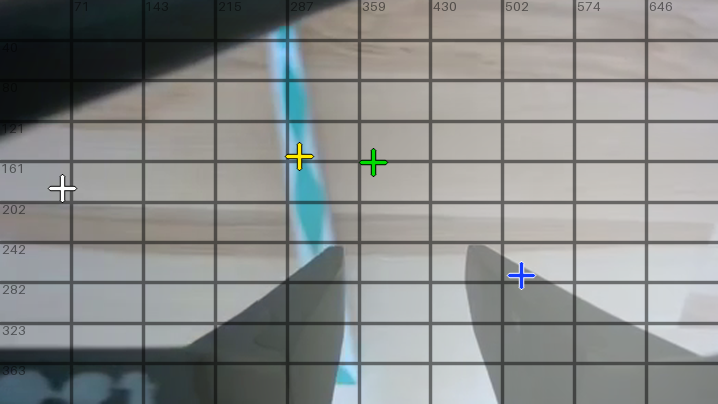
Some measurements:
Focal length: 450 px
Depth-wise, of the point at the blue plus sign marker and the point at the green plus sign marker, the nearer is the point at the blue plus sign marker.
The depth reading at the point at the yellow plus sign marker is 13.6cm.
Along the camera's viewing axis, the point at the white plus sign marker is 13.9cm out.
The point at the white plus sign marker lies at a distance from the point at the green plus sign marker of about 9.7cm.
